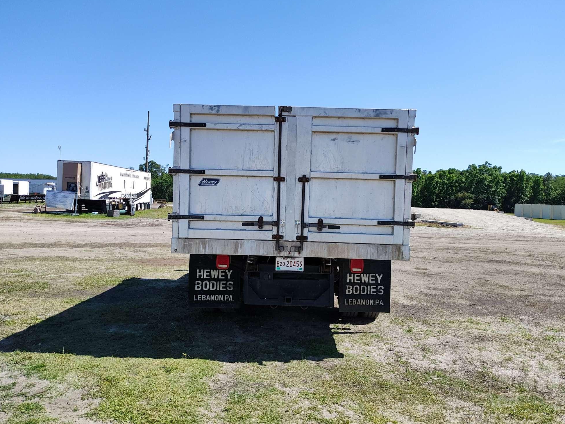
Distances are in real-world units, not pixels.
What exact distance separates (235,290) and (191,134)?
217cm

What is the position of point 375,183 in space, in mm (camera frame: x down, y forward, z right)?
(-355, 5030, 1183)

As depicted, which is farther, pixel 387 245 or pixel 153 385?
pixel 387 245

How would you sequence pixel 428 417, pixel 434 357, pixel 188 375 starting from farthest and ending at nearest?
pixel 434 357, pixel 188 375, pixel 428 417

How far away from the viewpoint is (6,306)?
6.43 metres

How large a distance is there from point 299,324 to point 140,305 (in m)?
2.73

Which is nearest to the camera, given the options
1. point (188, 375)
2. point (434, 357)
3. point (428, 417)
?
point (428, 417)

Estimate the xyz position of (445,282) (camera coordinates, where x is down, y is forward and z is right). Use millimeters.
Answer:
(1689, 9539, 3914)

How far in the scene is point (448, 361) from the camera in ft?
15.3

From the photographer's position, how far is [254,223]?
16.4ft

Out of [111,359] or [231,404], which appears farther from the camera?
[111,359]

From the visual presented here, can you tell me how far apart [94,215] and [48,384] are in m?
28.2

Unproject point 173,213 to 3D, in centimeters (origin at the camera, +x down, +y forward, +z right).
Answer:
(2, 497, -136)

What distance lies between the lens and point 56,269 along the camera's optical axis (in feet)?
31.3

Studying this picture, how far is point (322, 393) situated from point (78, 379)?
7.80 ft

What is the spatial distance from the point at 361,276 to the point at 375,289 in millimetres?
262

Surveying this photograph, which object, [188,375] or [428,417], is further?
[188,375]

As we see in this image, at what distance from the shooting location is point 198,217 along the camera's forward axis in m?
5.01

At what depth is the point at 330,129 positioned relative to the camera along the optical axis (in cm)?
494

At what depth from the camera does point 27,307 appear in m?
6.37

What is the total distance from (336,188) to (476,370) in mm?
2612

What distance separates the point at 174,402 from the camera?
345cm

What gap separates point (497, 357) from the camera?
15.8 feet
